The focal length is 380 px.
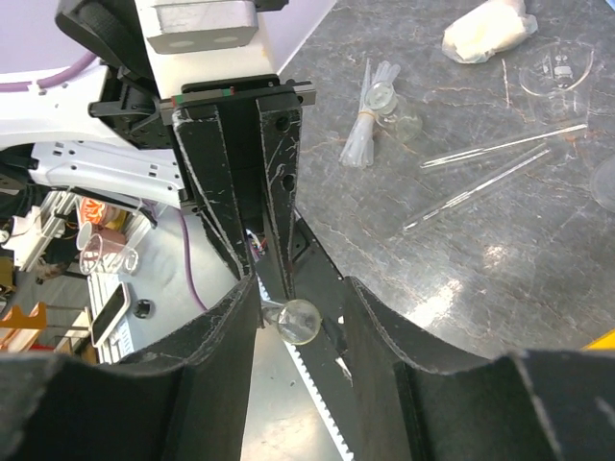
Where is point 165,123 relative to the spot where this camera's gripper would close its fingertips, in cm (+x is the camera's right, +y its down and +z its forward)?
(-6.7, -7.4, 3.4)

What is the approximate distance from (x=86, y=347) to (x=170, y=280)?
7.153 feet

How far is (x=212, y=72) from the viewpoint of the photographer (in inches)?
7.25

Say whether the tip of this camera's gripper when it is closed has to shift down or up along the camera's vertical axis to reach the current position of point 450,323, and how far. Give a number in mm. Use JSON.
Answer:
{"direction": "down", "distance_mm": 82}

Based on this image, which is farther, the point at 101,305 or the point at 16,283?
the point at 16,283

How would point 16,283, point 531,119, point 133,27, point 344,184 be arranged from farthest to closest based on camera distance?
1. point 16,283
2. point 344,184
3. point 531,119
4. point 133,27

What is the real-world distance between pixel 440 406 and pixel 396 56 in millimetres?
595

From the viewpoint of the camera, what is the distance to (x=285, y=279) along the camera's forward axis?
21.4 centimetres

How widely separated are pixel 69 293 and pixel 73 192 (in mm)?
2518

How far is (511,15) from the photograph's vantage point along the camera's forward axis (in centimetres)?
42.3

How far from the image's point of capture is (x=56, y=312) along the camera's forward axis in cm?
253.9

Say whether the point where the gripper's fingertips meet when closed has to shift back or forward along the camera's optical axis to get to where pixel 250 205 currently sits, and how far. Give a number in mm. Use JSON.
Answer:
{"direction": "forward", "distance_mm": 73}

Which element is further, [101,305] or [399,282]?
[101,305]

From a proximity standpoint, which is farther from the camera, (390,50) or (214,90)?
(390,50)

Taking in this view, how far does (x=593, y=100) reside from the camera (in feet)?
1.269

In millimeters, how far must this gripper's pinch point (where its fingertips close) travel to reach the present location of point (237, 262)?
71

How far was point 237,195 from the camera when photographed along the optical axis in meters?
0.218

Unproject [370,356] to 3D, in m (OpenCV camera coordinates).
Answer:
(0.015, 0.029, 0.088)

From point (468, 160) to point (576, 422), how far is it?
1.528 ft

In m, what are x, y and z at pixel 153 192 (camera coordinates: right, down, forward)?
(-0.193, -0.049, 0.474)

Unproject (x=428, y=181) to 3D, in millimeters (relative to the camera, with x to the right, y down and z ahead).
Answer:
(155, -63, 476)

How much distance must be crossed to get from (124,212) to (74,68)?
687 mm

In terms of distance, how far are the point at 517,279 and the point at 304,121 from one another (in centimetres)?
41.4

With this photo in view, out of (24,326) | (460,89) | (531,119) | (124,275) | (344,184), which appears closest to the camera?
(531,119)

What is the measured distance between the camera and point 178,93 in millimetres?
185

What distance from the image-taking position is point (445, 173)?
46.5cm

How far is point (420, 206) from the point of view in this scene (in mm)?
474
